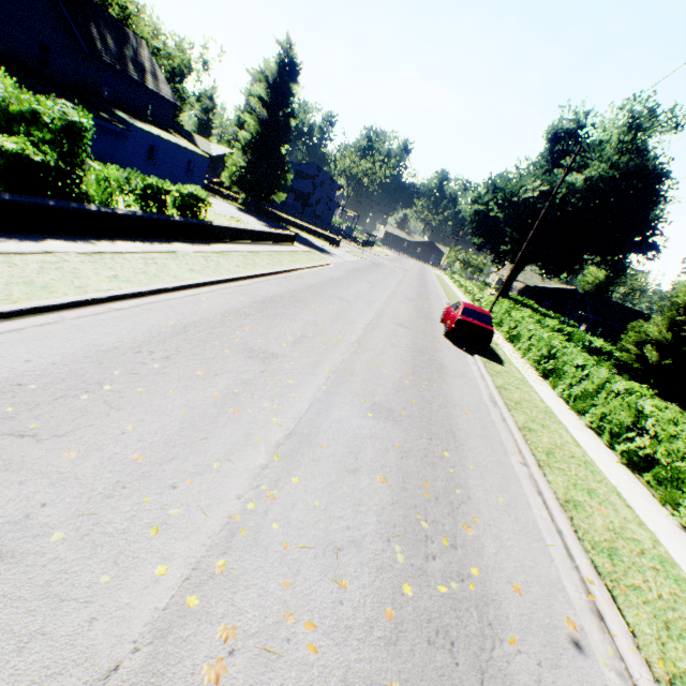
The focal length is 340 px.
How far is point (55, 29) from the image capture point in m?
23.2

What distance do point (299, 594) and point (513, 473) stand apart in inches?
197

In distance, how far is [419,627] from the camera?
3.13 meters

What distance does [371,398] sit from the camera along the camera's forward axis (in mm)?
7023

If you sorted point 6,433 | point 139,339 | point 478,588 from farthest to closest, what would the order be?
point 139,339 → point 478,588 → point 6,433

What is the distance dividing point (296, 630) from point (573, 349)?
14.9 meters

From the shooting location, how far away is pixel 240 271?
11.9 meters

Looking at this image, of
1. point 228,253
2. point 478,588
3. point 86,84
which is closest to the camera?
point 478,588

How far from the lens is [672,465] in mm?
7586

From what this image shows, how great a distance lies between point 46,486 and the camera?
3025 mm

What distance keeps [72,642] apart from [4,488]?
147 cm

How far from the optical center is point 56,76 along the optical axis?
24.4m

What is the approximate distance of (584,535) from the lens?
207 inches

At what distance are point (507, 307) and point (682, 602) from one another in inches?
830

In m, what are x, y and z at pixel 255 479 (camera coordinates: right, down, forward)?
(-1.01, 1.58, 3.97)

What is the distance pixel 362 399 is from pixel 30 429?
4.85 m

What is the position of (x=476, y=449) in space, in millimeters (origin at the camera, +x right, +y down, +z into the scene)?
(2622, 2095, 6738)

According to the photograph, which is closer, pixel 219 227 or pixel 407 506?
pixel 407 506

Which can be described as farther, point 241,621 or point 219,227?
point 219,227

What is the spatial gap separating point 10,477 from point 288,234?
856 inches

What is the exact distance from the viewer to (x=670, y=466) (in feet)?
24.6

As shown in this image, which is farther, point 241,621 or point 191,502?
point 191,502

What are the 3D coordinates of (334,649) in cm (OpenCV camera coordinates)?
(-6, 243, 272)
